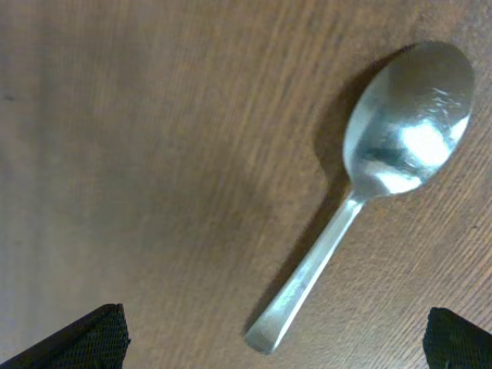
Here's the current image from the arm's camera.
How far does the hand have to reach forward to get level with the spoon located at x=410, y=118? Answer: 6.4 centimetres.
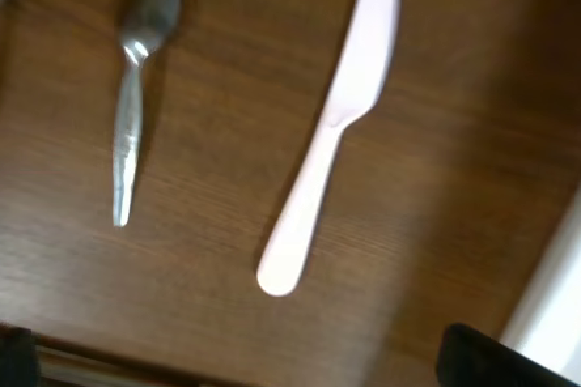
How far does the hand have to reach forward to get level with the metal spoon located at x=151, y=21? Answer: 15.4 centimetres.
